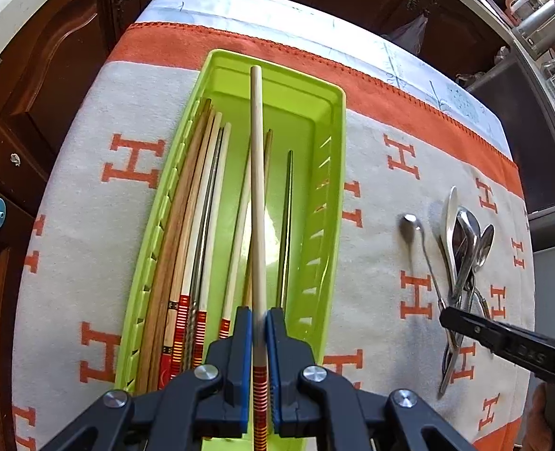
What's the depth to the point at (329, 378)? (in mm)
Around 74 millimetres
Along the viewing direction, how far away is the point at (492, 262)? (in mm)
Around 318 millimetres
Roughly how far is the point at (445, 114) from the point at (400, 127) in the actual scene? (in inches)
Around 5.0 inches
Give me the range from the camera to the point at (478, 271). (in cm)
Around 30.1 centimetres
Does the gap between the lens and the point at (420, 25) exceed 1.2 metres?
Nope
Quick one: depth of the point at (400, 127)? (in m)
Around 0.316 metres
